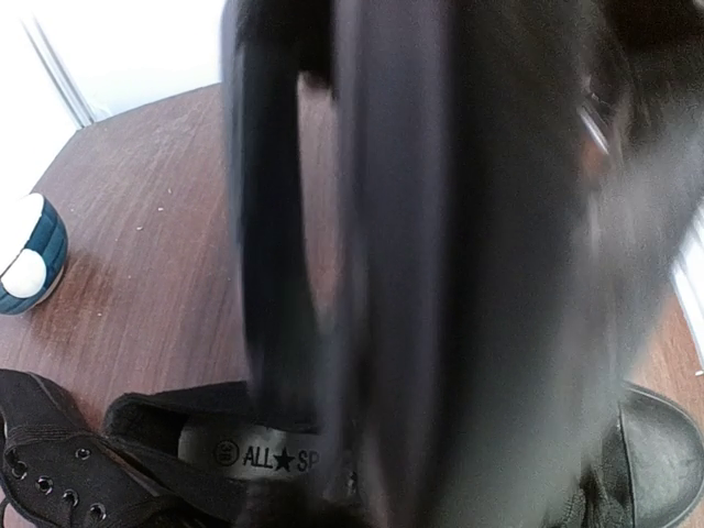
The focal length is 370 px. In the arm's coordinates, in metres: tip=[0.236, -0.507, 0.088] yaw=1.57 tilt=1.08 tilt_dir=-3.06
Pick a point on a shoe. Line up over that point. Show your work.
Shoe: pixel (77, 495)
Spot straight below the gripper: (388, 485)
Gap right in the picture ≈ -0.136 m
Gap up in the picture ≈ -0.027 m
Picture right, in the arm's axes = (cos(yaw), sin(yaw)) = (cos(1.57), sin(1.57)) = (0.001, 1.000)
Picture up, in the arm's axes = (-sin(yaw), cos(yaw)) = (-1.000, 0.001)
Move = gap right × picture right + gap up × picture up = -0.136 × (0.001, 1.000) + (-0.027) × (-1.000, 0.001) = (0.027, -0.136) m
New position = tip + move = (0.236, -0.507) + (0.027, -0.136) = (0.263, -0.643) m
Length of the move = √(0.027² + (-0.136)²) = 0.139 m
Lined up before the move (within 0.02 m)? 0.139 ≥ 0.02, so no
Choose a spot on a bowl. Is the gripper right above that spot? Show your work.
Bowl: pixel (42, 250)
Spot straight below the gripper: (388, 485)
Gap right in the picture ≈ -0.263 m
Gap up in the picture ≈ 0.132 m
Picture right, in the arm's axes = (cos(yaw), sin(yaw)) = (cos(1.57), sin(1.57)) = (0.001, 1.000)
Picture up, in the arm's axes = (-sin(yaw), cos(yaw)) = (-1.000, 0.001)
Move = gap right × picture right + gap up × picture up = -0.263 × (0.001, 1.000) + 0.132 × (-1.000, 0.001) = (-0.132, -0.263) m
New position = tip + move = (0.236, -0.507) + (-0.132, -0.263) = (0.104, -0.770) m
Length of the move = √((-0.132)² + (-0.263)²) = 0.294 m
Lined up (within 0.02 m)? 0.294 ≥ 0.02, so no
